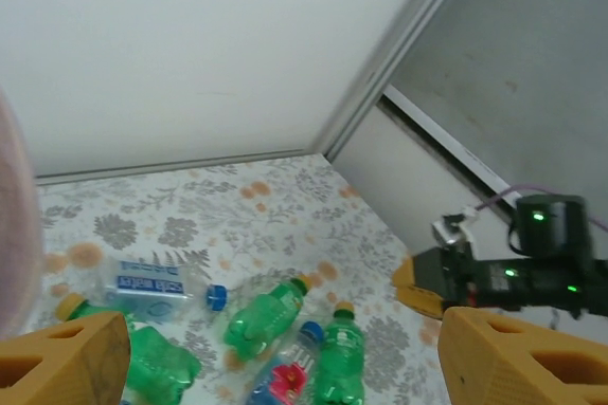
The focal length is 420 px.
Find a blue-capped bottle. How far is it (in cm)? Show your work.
Location: (283, 379)
Edge pixels: (268, 361), (306, 386)
Size in pixels = √((306 - 268)² + (386 - 361)²) = 45 px
Real size ≈ 5.0 cm
Depth = focal length × real size / size in pixels = 420 × 5.0 / 45 = 46.7 cm
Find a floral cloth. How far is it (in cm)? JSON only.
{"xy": [256, 223], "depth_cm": 72.5}
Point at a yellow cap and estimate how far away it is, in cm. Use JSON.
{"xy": [71, 302], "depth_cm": 43.0}
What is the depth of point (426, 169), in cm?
97.9
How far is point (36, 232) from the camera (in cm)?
18.1
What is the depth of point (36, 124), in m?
0.564
